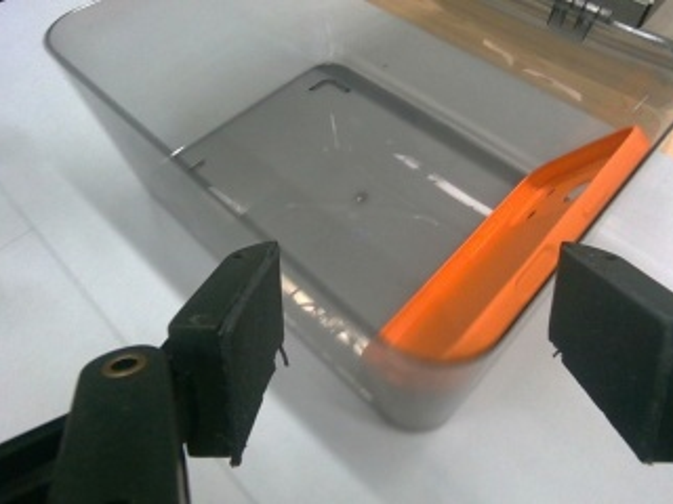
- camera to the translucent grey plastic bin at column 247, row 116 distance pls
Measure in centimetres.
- 31.1 cm
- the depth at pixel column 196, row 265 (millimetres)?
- 254 mm
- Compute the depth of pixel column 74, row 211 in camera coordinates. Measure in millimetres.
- 281 mm
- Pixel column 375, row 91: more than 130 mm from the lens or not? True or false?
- true
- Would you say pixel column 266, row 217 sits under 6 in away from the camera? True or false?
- false
